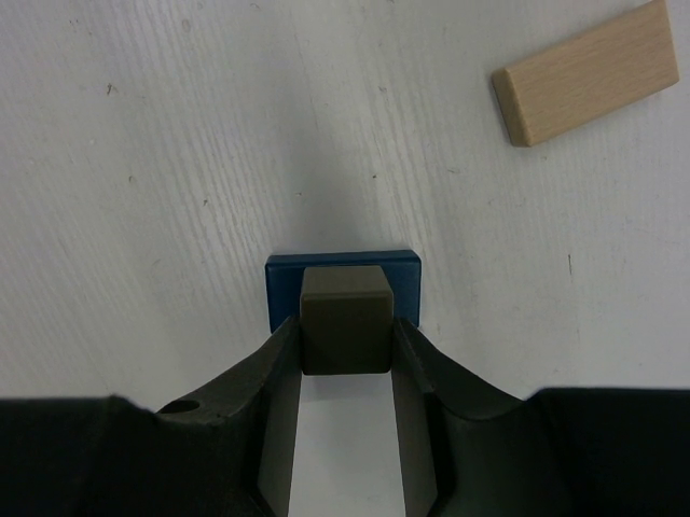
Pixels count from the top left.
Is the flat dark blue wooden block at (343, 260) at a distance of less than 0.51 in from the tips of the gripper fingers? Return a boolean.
False
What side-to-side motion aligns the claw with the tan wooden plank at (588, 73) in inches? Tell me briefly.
Close to 3.2 in right.
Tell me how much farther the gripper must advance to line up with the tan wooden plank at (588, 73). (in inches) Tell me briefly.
2.4 in or so.
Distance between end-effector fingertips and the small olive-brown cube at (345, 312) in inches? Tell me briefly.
roughly 0.7 in
